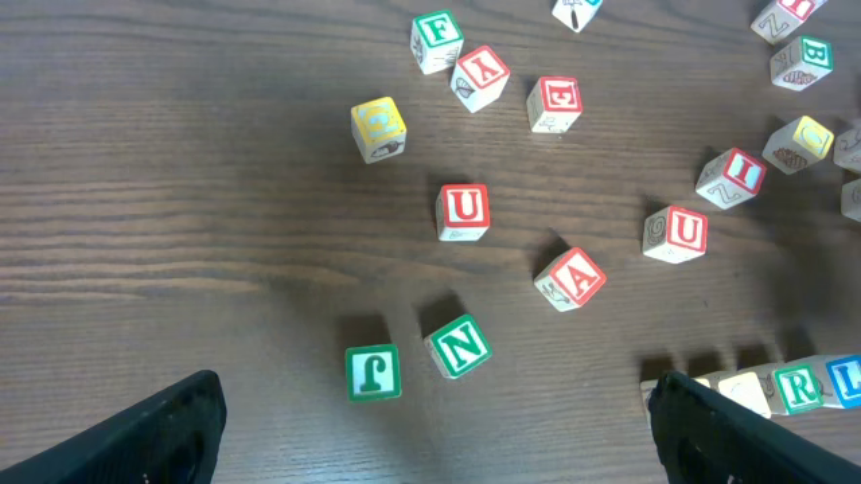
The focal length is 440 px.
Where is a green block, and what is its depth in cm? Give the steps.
Pixel: (371, 360)
Edges: (371, 347), (375, 400)
Size in the image = √((375 − 371)² + (400 − 347)²) = 53 px
True size ≈ 3.0 cm
Distance = focal length × true size ÷ size in the image = 440 × 3.0 ÷ 53 = 24.9 cm
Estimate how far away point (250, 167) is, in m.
0.307
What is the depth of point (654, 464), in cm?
28.9
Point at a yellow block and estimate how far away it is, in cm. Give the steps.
Pixel: (811, 136)
Edges: (797, 125), (829, 148)
Size in the image = √((829 − 797)² + (148 − 125)²) = 39 px
True size ≈ 3.1 cm
Distance = focal length × true size ÷ size in the image = 440 × 3.1 ÷ 39 = 35.0 cm
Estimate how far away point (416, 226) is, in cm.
31.1
